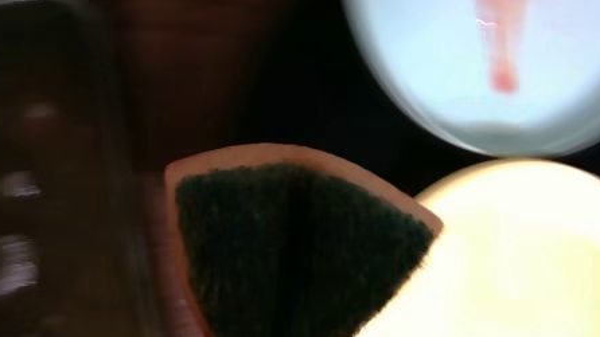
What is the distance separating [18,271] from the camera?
7.16 inches

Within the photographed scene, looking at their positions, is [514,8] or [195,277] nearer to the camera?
[195,277]

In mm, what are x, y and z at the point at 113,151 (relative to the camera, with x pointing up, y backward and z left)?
(8, -195, 86)

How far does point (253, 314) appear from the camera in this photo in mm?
73

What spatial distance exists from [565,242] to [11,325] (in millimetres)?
278

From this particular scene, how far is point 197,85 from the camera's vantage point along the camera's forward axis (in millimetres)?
207

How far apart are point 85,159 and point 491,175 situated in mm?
194

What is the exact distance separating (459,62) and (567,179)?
0.260ft

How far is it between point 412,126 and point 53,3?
0.590 feet

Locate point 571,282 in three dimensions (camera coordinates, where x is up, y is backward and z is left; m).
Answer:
(-0.062, -0.243, -0.146)

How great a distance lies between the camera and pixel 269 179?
0.08 metres

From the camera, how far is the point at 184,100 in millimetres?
205

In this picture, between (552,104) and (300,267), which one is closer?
(300,267)

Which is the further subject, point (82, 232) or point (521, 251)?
point (521, 251)

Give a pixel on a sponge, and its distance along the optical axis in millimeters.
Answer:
[293,265], 77 millimeters

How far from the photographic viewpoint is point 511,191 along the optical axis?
22.9cm

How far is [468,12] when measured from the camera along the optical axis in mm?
231

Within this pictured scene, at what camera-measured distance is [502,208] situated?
0.23 m
